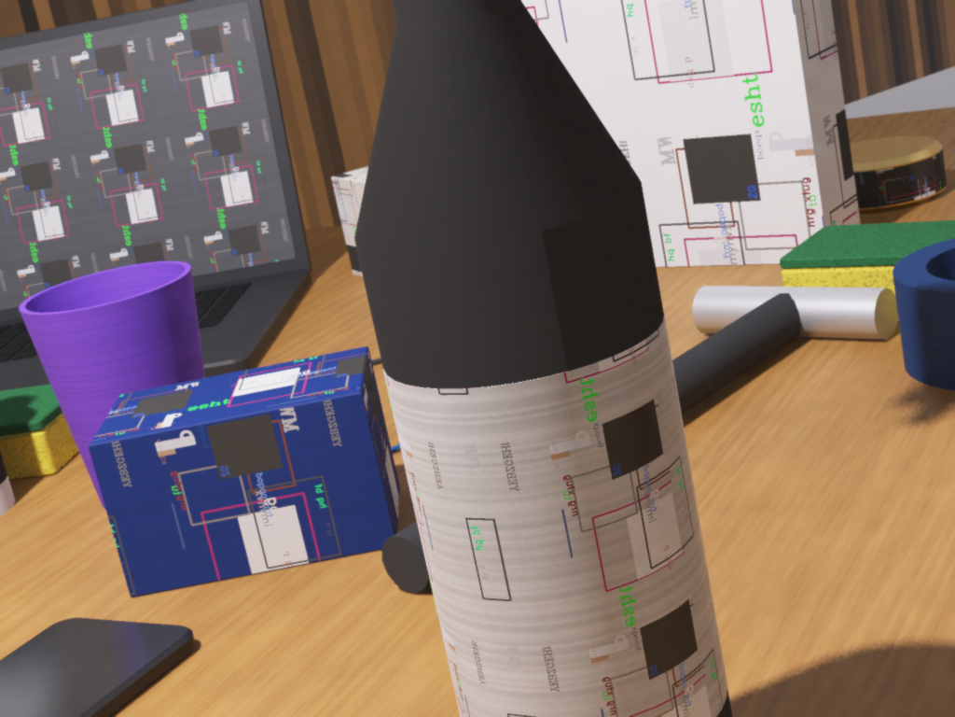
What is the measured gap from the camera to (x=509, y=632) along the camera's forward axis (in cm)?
42.7

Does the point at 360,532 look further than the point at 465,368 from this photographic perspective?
Yes

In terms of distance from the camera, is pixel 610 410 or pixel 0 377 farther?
pixel 0 377

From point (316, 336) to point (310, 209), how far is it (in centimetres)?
342.0

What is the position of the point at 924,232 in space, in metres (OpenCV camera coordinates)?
(0.245, -0.069, 0.903)

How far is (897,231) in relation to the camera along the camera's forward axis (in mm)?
916

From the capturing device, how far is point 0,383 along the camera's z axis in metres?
1.085

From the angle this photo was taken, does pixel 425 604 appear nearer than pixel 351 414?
Yes

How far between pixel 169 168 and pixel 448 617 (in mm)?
857

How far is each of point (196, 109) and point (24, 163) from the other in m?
0.141

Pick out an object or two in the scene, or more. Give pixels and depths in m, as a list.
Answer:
- box [247, 472]: 0.703 m

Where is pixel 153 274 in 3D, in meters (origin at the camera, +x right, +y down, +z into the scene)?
(-0.169, -0.043, 0.857)

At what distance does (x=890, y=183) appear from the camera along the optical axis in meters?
1.096

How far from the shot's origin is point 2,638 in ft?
2.312

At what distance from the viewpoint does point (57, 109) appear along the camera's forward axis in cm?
124.7

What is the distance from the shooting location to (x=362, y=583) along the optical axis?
0.684 meters

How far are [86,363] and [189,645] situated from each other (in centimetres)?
19.5

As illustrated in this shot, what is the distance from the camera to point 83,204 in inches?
49.33
